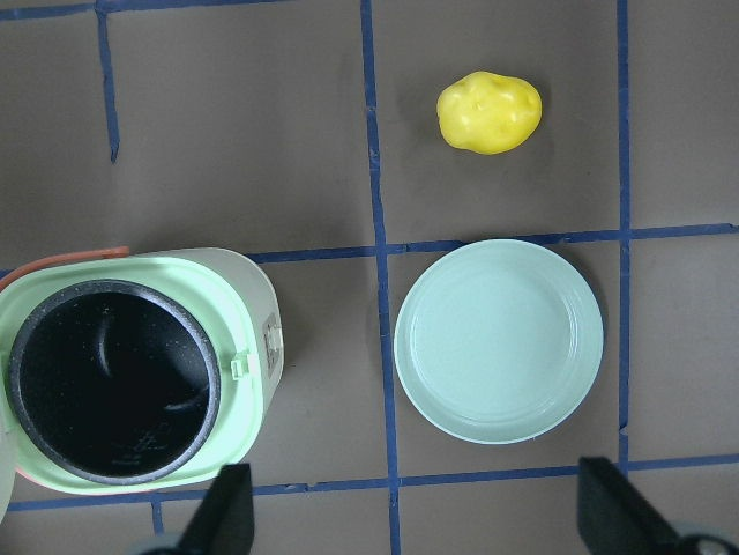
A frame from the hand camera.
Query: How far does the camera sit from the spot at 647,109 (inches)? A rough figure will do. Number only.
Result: 20
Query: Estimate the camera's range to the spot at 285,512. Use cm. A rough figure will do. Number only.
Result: 56
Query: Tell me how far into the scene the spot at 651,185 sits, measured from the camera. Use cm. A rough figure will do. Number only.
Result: 52
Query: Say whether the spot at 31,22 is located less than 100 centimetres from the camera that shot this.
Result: yes
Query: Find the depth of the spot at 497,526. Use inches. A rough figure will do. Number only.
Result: 22
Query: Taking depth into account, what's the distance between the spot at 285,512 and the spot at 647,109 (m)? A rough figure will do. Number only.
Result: 0.54
